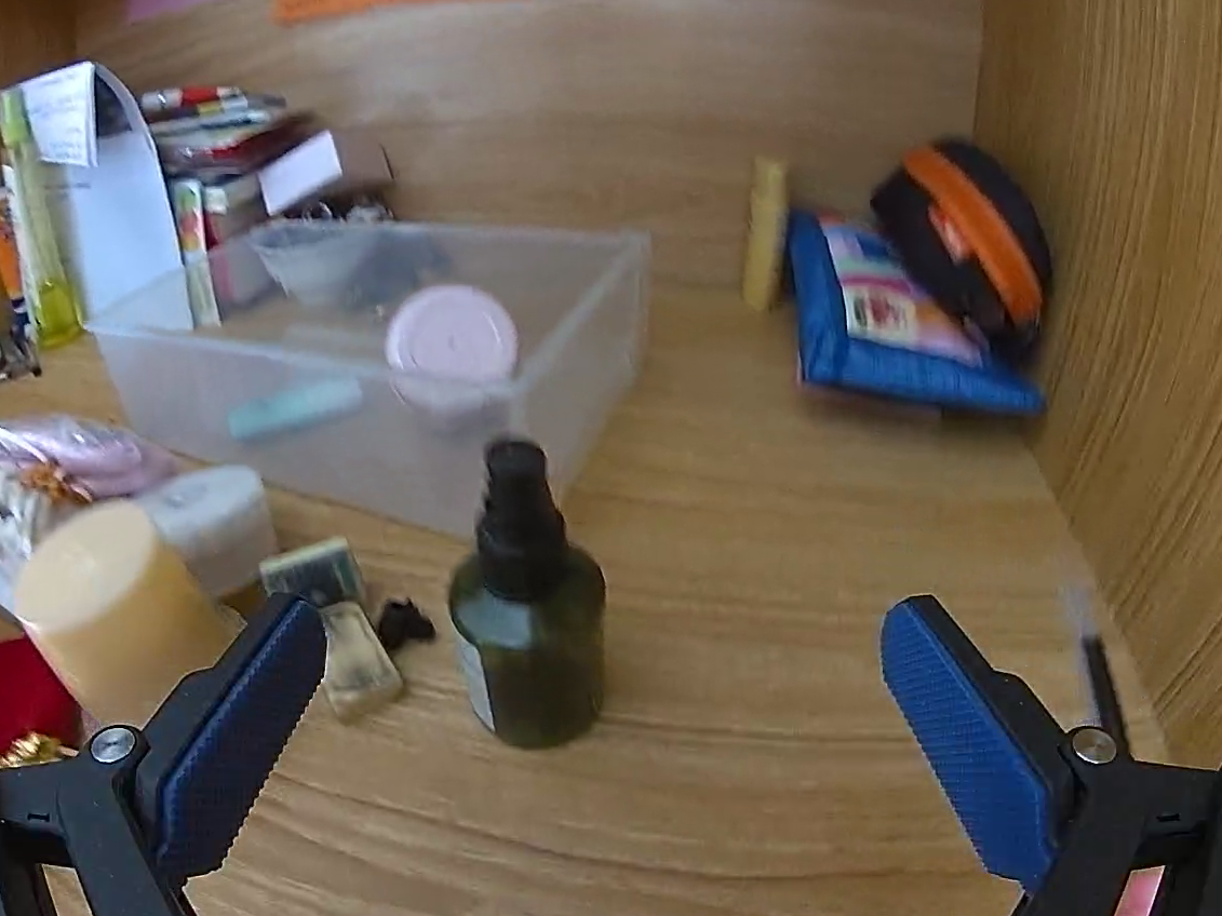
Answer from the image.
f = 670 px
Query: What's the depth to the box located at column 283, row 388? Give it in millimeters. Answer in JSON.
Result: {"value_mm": 244}
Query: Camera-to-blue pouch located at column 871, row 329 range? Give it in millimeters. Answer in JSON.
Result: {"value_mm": 294}
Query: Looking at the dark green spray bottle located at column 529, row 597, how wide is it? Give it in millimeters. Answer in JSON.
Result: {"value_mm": 40}
